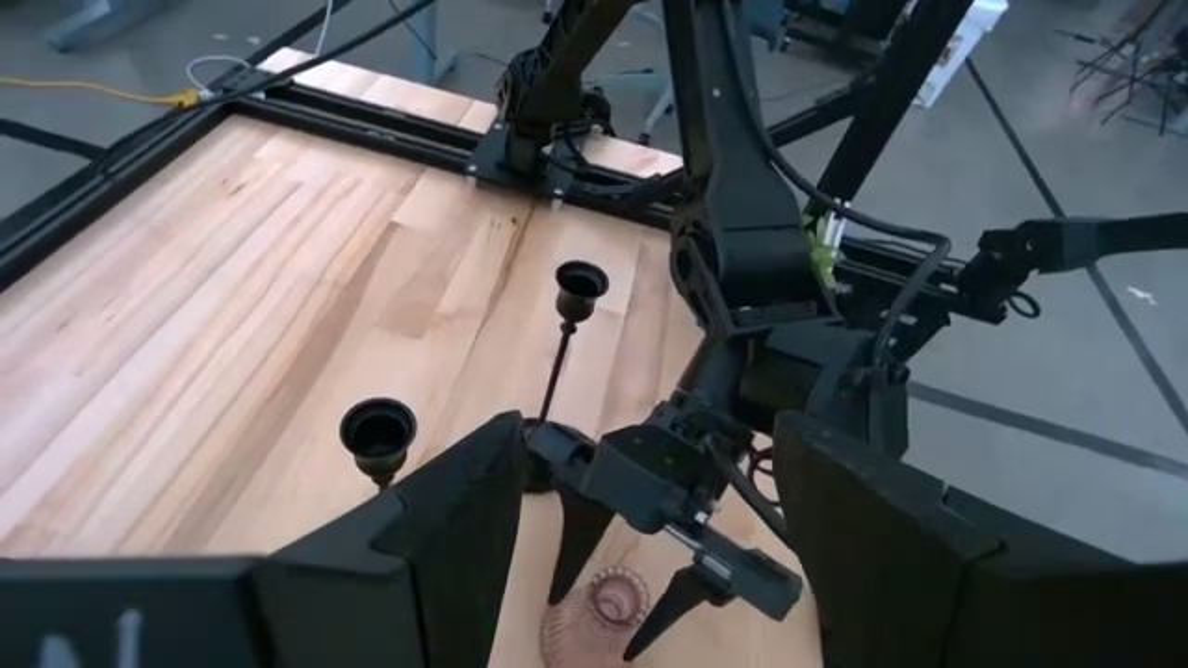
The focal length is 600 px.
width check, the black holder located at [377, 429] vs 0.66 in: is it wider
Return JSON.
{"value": true}
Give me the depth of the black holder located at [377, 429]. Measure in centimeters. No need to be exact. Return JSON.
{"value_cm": 28}
